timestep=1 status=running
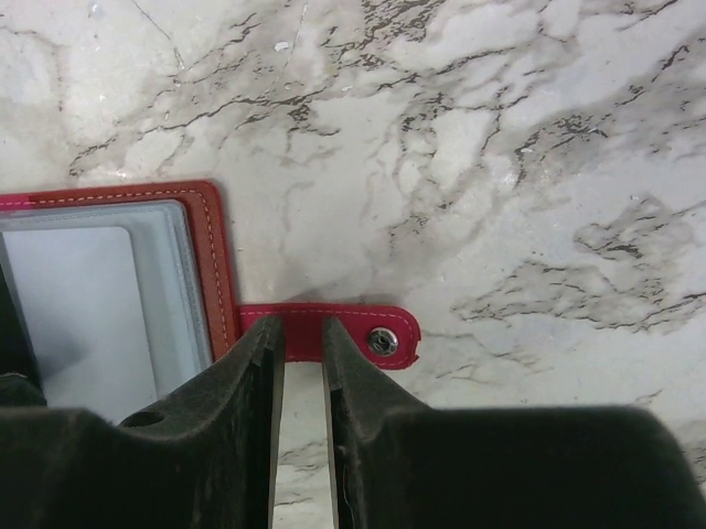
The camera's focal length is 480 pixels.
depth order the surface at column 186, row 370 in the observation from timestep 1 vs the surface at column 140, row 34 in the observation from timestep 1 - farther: The surface at column 186, row 370 in the observation from timestep 1.
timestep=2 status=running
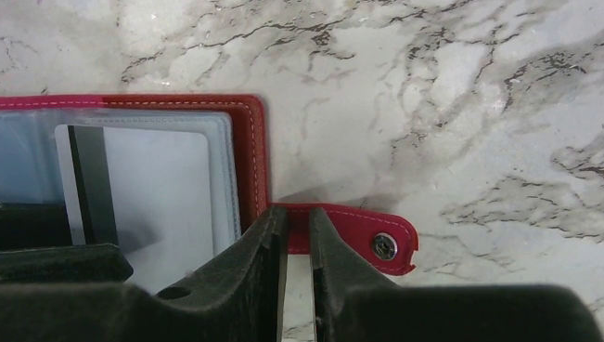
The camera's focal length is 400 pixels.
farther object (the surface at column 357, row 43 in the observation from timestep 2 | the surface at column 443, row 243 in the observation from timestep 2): The surface at column 443, row 243 in the observation from timestep 2.
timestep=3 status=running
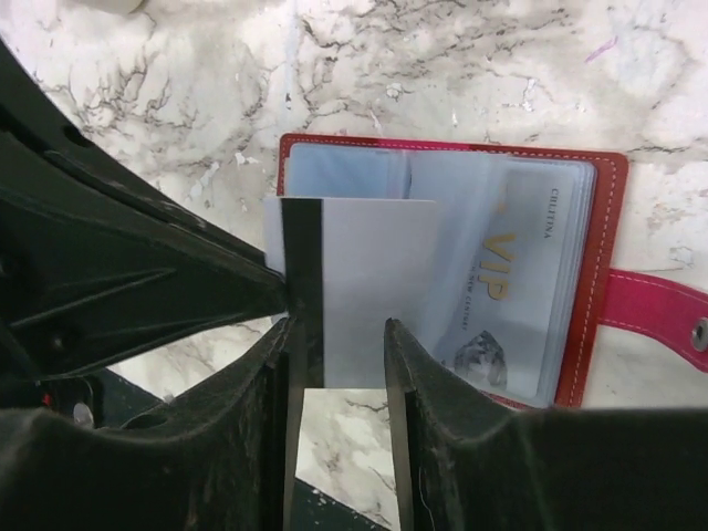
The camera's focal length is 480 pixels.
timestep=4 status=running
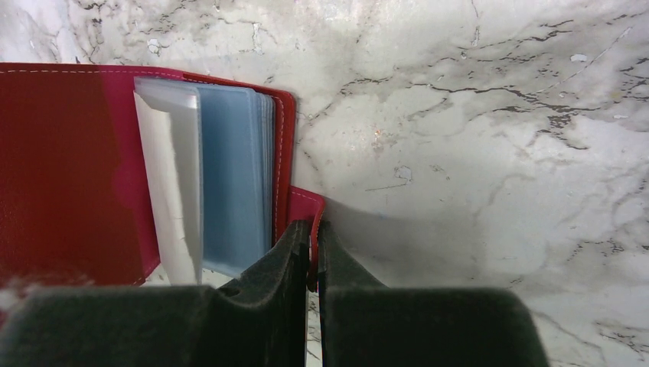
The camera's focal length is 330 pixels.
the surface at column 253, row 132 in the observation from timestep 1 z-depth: 135 millimetres.
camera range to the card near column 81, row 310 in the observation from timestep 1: 144 millimetres.
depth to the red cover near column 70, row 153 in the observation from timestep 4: 127 millimetres.
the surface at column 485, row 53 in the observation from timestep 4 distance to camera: 102 millimetres.
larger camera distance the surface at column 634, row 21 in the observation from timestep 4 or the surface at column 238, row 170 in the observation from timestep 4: The surface at column 238, row 170 in the observation from timestep 4.
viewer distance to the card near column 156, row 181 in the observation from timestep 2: 147 millimetres.
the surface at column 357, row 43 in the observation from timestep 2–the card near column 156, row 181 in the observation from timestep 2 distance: 86 millimetres.
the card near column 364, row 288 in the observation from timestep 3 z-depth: 155 millimetres.
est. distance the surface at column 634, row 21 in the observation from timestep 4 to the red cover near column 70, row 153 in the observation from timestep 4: 187 millimetres.
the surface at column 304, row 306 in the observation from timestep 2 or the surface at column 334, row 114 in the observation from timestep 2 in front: The surface at column 334, row 114 in the observation from timestep 2.
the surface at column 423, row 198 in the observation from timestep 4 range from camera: 127 millimetres.
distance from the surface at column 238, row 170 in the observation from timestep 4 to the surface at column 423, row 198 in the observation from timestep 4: 77 millimetres.
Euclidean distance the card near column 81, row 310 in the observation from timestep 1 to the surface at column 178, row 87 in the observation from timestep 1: 75 millimetres.
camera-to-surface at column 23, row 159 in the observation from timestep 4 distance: 116 millimetres.
